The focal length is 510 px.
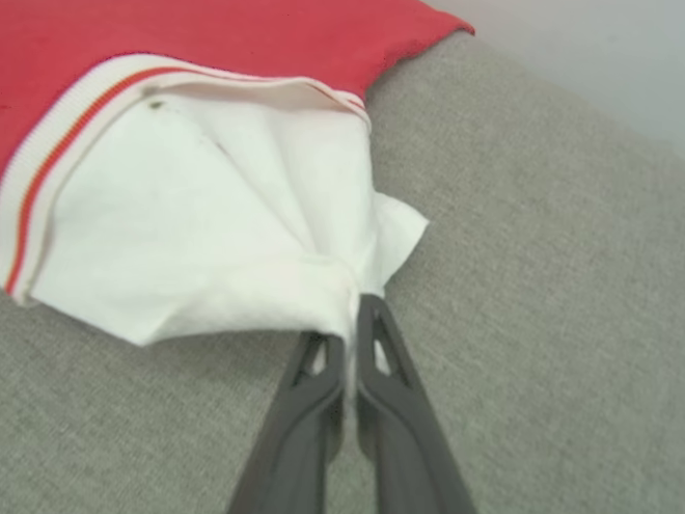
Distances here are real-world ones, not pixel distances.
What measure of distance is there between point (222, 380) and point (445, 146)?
0.146 meters

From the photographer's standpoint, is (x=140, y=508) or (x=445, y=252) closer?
(x=140, y=508)

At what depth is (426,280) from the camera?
0.628ft

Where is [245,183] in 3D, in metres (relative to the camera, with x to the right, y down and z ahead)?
(-0.025, -0.019, 0.130)

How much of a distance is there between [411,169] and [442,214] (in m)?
0.025

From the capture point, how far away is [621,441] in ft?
0.570

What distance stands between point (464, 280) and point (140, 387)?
12.1cm

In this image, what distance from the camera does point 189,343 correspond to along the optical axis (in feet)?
0.526

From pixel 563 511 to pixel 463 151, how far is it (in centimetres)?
15.4

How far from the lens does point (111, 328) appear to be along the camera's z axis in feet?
0.418

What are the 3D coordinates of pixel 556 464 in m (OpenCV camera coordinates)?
(0.072, 0.069, 0.164)

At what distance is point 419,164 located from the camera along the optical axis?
22.4 centimetres

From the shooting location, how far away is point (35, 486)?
0.133 metres

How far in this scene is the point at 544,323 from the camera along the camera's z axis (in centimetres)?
19.3

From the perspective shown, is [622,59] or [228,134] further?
[622,59]

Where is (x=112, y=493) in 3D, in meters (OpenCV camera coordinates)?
(-0.063, 0.065, 0.136)

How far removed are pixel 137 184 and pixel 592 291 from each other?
17.6 centimetres

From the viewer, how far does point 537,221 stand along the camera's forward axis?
222 millimetres

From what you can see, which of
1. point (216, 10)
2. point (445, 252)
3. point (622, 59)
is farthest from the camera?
point (622, 59)

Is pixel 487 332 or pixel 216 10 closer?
pixel 487 332

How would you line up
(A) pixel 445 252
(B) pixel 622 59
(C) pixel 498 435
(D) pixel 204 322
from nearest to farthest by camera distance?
(D) pixel 204 322, (C) pixel 498 435, (A) pixel 445 252, (B) pixel 622 59

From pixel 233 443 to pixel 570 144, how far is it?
8.67 inches

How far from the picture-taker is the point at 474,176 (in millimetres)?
229
